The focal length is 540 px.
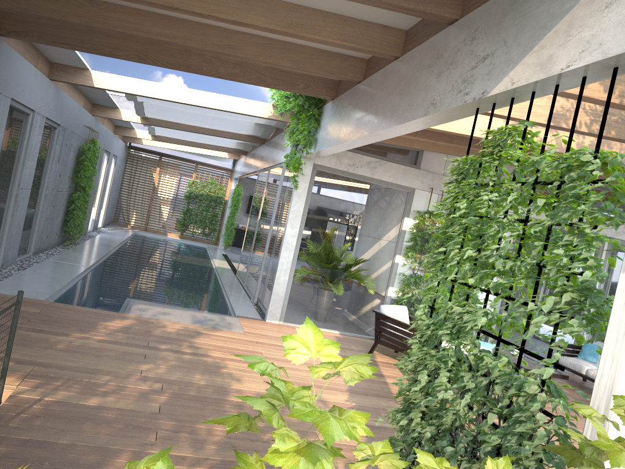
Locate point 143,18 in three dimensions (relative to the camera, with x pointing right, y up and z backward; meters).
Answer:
(-1.75, 2.24, -5.61)

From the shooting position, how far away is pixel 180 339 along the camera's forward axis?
650 centimetres

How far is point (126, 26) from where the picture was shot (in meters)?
5.57

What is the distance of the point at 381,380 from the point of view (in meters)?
6.68

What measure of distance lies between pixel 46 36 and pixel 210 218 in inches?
597

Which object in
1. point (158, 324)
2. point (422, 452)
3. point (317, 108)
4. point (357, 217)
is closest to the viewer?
point (422, 452)

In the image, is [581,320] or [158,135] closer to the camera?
[581,320]

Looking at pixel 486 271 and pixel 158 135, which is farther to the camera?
pixel 158 135

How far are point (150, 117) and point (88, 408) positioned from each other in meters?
10.4

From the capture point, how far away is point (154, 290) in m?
9.74

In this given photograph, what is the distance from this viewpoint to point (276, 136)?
11.8m

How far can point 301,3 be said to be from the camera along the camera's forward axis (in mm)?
4822

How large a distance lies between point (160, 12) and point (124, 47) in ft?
4.27

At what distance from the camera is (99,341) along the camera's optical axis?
5.73 m

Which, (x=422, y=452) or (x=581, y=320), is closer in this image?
(x=422, y=452)

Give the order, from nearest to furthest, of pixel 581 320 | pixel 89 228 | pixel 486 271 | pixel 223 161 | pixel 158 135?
pixel 581 320 → pixel 486 271 → pixel 89 228 → pixel 158 135 → pixel 223 161

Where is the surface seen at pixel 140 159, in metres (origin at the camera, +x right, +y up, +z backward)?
(-6.81, 2.95, -21.39)

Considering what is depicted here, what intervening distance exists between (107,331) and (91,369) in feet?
4.46

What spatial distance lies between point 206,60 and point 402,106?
326 centimetres

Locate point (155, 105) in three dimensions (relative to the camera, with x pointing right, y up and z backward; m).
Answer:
(-3.38, 2.78, -11.68)

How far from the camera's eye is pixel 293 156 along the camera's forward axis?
28.2ft

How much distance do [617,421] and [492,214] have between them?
1329 mm

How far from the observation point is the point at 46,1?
212 inches
